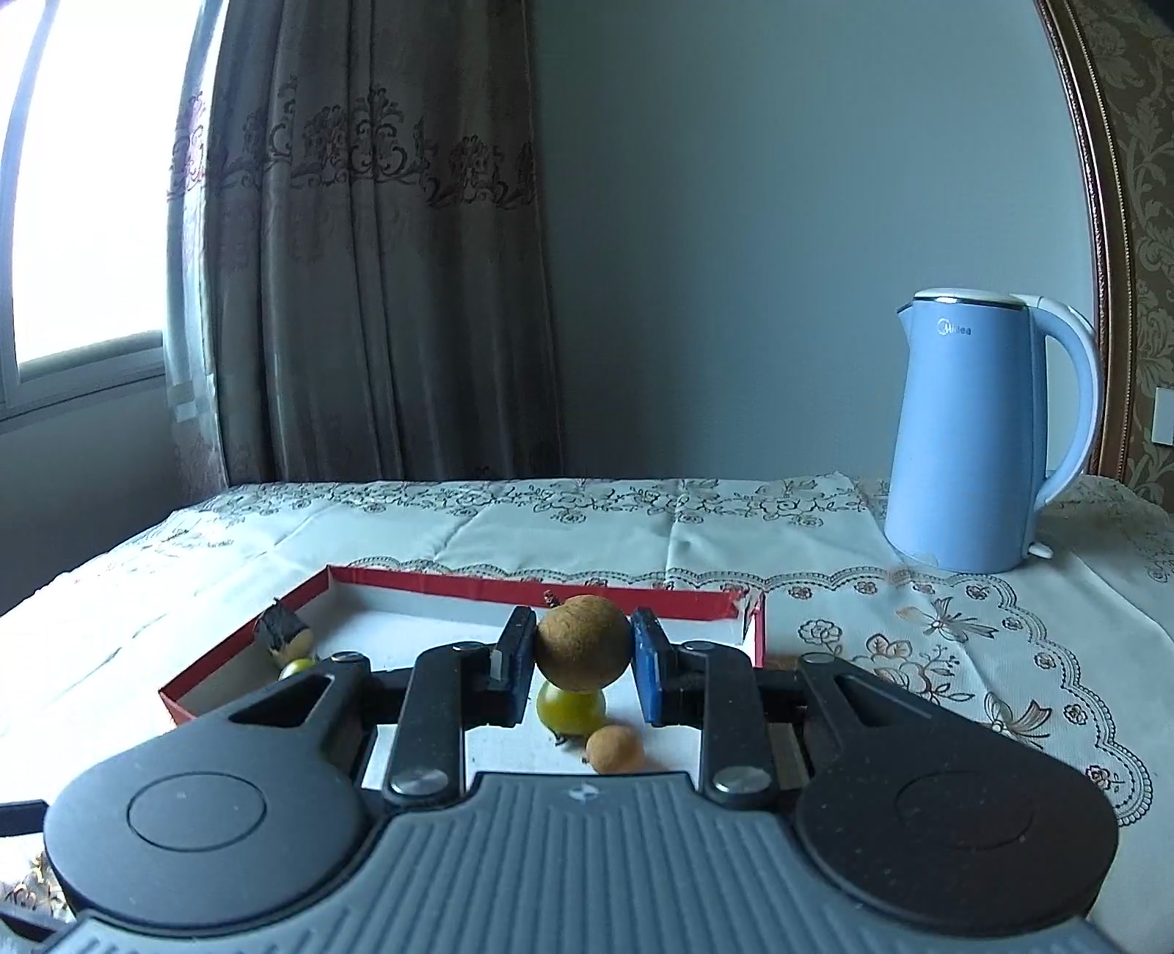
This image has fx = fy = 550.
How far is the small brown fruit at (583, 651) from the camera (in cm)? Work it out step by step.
True size ≈ 2.3 cm
Opposite edges: (583, 595), (583, 691)
Size in pixels = 691 − 595 = 96 px
Depth = focal length × true size / size in pixels = 550 × 2.3 / 96 = 13.2 cm
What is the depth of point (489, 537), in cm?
52.1
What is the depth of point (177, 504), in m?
0.823
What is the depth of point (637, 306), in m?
1.216
